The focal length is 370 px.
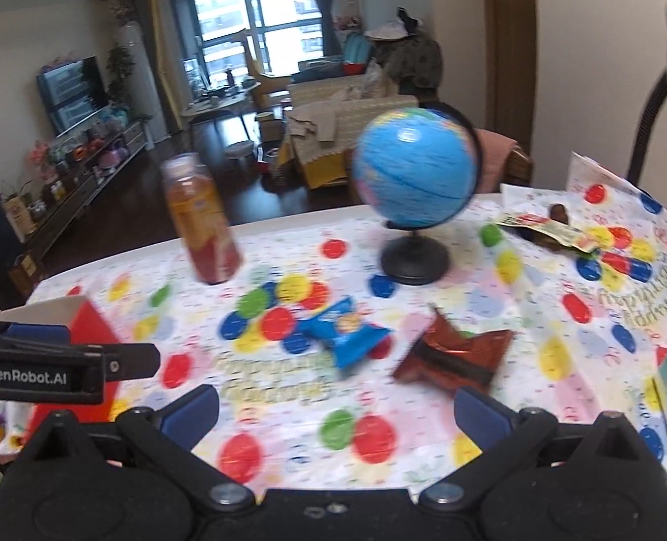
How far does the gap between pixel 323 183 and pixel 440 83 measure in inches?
35.13

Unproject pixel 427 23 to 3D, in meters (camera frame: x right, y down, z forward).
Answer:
(0.515, -1.419, 1.685)

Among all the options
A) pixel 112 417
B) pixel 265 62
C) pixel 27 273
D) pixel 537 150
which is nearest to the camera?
pixel 112 417

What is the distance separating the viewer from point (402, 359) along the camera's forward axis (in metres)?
0.338

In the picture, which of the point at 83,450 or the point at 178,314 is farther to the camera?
the point at 178,314

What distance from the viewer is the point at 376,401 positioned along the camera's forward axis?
335 millimetres

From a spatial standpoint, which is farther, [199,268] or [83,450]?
[199,268]

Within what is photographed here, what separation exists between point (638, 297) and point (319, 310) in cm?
43.0

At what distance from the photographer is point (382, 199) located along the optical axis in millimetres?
383

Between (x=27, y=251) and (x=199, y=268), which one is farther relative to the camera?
(x=27, y=251)

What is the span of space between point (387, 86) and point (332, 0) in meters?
2.956

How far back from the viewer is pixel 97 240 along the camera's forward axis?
2378 mm

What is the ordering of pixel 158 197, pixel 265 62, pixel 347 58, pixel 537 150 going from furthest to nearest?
pixel 265 62 > pixel 347 58 > pixel 158 197 > pixel 537 150

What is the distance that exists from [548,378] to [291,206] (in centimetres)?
204.2

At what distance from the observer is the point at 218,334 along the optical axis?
434 mm

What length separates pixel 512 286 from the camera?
0.412 meters

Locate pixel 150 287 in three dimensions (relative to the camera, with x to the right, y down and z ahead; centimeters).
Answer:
(-29.3, 2.2, 53.5)

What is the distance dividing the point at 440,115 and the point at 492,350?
0.813ft

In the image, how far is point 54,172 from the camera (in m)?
2.465

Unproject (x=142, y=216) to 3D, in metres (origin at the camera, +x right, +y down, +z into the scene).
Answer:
(-1.462, -0.444, 2.525)

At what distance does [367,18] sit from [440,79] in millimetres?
2245

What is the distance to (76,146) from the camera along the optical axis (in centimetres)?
280.3

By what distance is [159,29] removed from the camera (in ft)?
11.555
